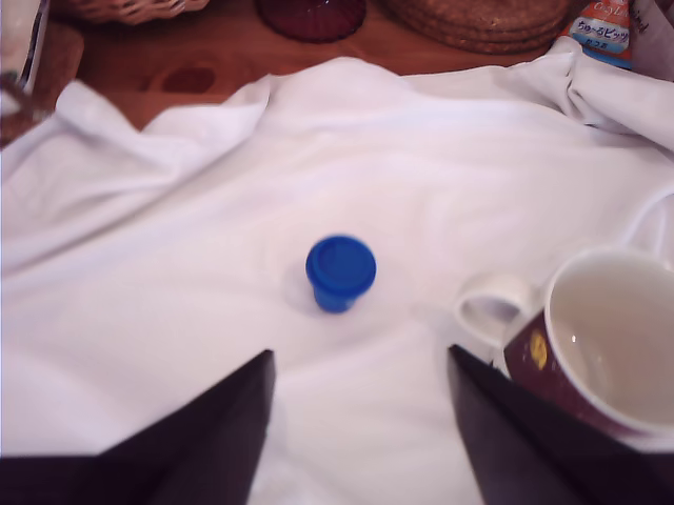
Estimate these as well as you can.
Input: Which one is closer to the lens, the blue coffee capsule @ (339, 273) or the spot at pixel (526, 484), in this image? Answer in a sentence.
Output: Between the blue coffee capsule @ (339, 273) and the spot at pixel (526, 484), the lens is nearest to the spot at pixel (526, 484).
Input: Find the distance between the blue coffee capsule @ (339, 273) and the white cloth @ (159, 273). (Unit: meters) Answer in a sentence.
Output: Taking depth into account, the blue coffee capsule @ (339, 273) and the white cloth @ (159, 273) are 0.114 meters apart.
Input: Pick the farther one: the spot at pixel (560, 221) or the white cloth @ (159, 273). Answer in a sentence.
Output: Given the spot at pixel (560, 221) and the white cloth @ (159, 273), the farther one from the lens is the spot at pixel (560, 221).
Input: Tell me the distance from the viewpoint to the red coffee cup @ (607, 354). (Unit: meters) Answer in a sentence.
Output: The red coffee cup @ (607, 354) is at a depth of 0.264 meters.
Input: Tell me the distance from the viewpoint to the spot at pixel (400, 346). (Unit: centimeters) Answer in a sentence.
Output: In this image, the depth of the spot at pixel (400, 346) is roughly 27.7 centimeters.
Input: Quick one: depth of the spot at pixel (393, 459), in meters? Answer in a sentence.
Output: From the lens, the spot at pixel (393, 459) is about 0.247 meters away.
